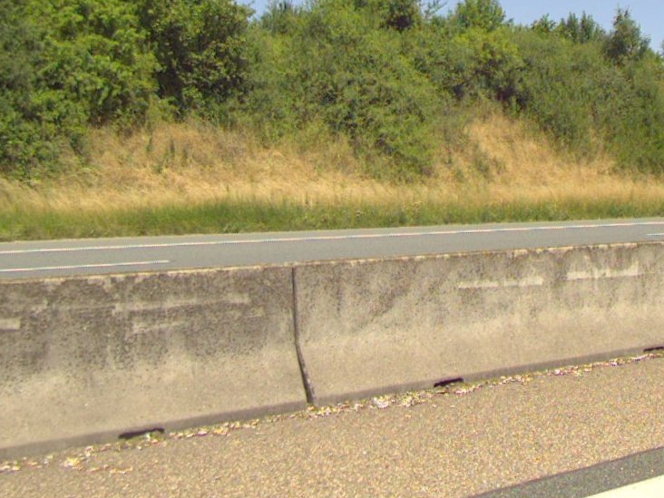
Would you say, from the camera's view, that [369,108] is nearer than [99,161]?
No

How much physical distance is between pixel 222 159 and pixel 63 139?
5.17 metres

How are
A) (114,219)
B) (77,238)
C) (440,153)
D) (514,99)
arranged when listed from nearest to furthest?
1. (77,238)
2. (114,219)
3. (440,153)
4. (514,99)

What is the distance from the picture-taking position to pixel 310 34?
34.1 metres

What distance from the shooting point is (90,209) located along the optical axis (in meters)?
21.7

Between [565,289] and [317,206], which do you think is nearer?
[565,289]

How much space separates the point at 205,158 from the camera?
93.3 ft

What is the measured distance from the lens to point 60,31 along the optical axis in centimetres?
2834

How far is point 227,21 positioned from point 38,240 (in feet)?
51.0

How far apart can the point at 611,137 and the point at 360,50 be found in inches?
498

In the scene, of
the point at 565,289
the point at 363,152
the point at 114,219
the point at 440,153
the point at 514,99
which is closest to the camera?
the point at 565,289

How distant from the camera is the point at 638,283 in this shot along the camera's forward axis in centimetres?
700

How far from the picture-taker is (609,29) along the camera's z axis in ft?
144

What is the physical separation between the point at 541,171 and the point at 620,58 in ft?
36.3

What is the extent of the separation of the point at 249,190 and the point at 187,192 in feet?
8.77

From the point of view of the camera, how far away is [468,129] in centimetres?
3569

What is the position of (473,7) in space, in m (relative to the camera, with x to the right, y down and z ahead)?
(7.72, -12.67, 47.62)

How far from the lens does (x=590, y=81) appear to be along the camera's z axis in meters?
41.3

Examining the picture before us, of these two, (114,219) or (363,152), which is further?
(363,152)

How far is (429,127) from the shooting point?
33913mm

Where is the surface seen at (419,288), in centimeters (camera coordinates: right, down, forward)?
(57, 24, 580)

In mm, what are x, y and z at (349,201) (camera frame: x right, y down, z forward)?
(519, -1299, 25551)

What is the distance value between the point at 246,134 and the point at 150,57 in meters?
3.98
